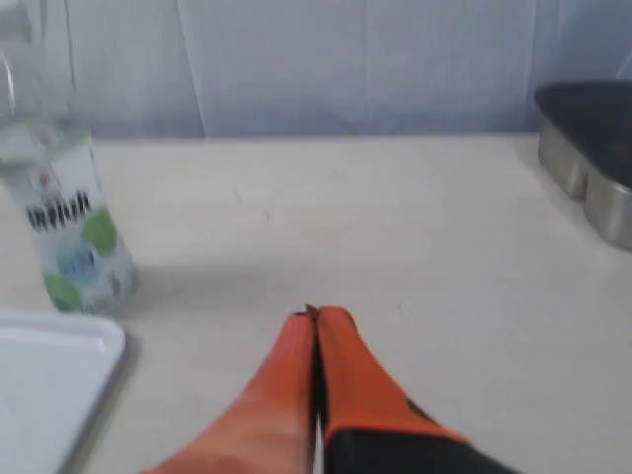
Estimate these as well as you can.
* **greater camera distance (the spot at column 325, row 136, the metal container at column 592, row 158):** spot at column 325, row 136
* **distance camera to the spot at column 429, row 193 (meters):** 0.55
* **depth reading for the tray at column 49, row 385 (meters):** 0.35
